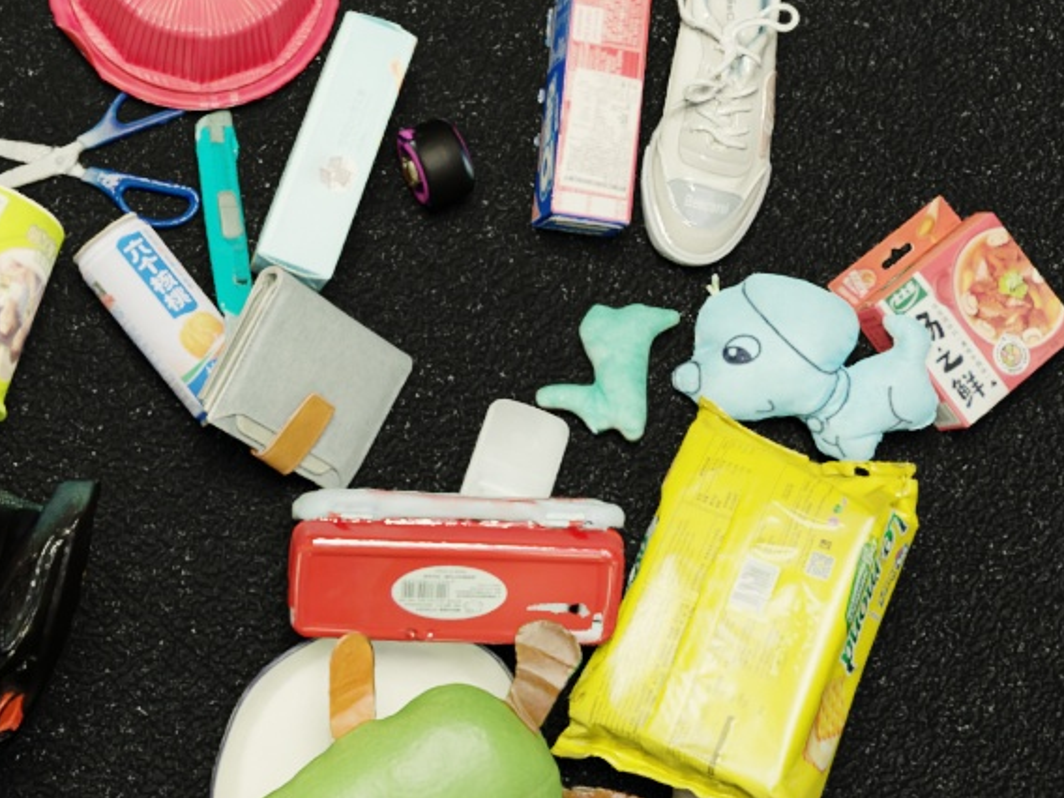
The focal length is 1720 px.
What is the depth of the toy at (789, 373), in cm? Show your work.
Endpoints: (697, 316), (938, 413)
True span ≈ 17.2 cm
Span in the image = √((938 - 697)² + (413 - 316)²) = 260 px
Distance = focal length × true span / span in the image = 1720 × 17.2 / 260 = 113.8 cm
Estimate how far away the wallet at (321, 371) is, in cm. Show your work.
Endpoints: (226, 335), (380, 432)
True span ≈ 11.2 cm
Span in the image = √((380 - 226)² + (432 - 335)²) = 182 px
Distance = focal length × true span / span in the image = 1720 × 11.2 / 182 = 105.8 cm
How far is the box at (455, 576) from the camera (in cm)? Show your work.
Endpoints: (288, 561), (623, 574)
True span ≈ 20.5 cm
Span in the image = √((623 - 288)² + (574 - 561)²) = 335 px
Distance = focal length × true span / span in the image = 1720 × 20.5 / 335 = 105.3 cm
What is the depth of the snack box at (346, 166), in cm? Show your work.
Endpoints: (383, 19), (289, 274)
True span ≈ 17.5 cm
Span in the image = √((383 - 289)² + (274 - 19)²) = 272 px
Distance = focal length × true span / span in the image = 1720 × 17.5 / 272 = 110.7 cm
